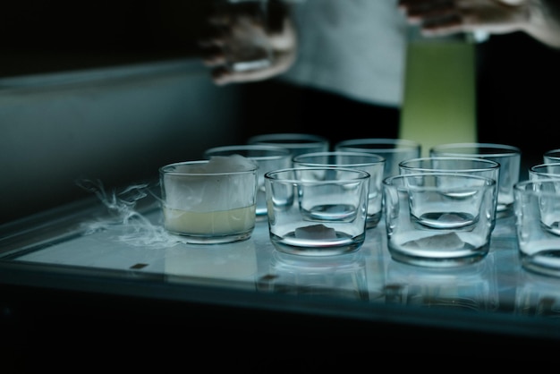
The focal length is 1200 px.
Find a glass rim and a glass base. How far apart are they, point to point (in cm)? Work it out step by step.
Glass rim: pixel (436, 174), depth ~ 93.0 cm
Glass base: pixel (438, 257), depth ~ 89.2 cm
Gap in the image plane ~ 6.2 cm
Depth gap = 93.0 - 89.2 = 3.8 cm
Distance = sqrt(gap in the image plane**2 + depth gap**2) = sqrt(6.2**2 + 3.8**2) = 7.3 cm
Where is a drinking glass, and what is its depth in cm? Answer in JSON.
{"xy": [439, 217], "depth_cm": 96.5}
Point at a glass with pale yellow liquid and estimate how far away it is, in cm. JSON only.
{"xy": [210, 199], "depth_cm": 96.6}
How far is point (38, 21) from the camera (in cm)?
133.3
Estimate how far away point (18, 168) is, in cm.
116.6
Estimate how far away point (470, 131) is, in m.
1.199
